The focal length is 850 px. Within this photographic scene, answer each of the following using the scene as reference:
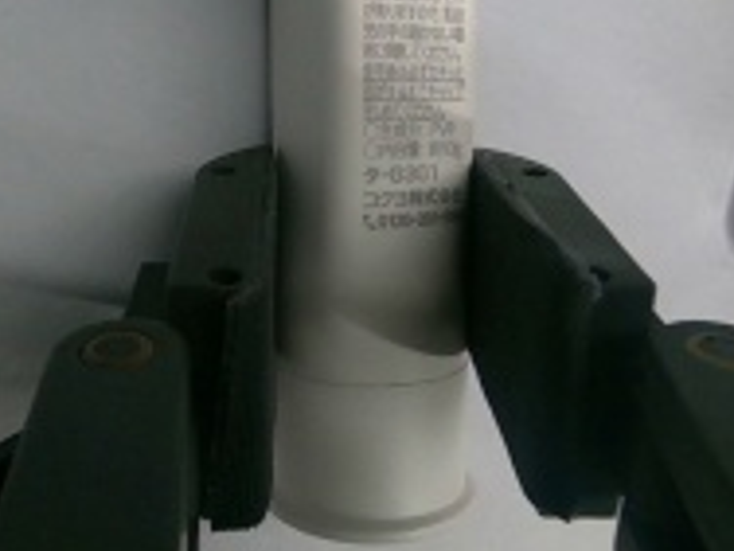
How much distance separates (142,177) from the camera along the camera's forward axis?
3.95 inches

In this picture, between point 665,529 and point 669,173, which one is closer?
point 665,529

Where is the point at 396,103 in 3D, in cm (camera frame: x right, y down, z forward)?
(0.3, -1.9, 9.0)

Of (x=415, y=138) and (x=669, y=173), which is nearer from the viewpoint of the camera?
(x=415, y=138)

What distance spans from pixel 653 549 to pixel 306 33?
5.9 cm

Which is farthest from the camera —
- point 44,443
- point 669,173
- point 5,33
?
point 669,173

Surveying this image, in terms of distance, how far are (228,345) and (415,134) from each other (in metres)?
0.033

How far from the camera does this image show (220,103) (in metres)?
0.101

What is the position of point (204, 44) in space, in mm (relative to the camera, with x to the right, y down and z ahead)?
(-20, -28, 101)

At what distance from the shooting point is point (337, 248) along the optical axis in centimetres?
9.0

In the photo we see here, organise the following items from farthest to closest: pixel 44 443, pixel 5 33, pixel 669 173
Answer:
pixel 669 173
pixel 5 33
pixel 44 443

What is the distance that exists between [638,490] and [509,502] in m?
0.071

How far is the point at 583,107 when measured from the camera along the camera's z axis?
0.456 ft

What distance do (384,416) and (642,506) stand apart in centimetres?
2.9

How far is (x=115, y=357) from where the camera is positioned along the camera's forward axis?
0.227 feet

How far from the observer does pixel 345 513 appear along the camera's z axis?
9.7cm

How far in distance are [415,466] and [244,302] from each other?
0.036 m

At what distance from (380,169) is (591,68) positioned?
0.063 m

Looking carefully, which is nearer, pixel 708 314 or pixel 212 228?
pixel 212 228

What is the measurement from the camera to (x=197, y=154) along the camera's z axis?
0.331 feet

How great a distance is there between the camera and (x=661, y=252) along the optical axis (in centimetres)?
15.7

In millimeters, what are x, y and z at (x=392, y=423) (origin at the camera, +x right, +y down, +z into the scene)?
(3, 16, 95)

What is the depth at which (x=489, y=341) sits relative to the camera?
95 mm
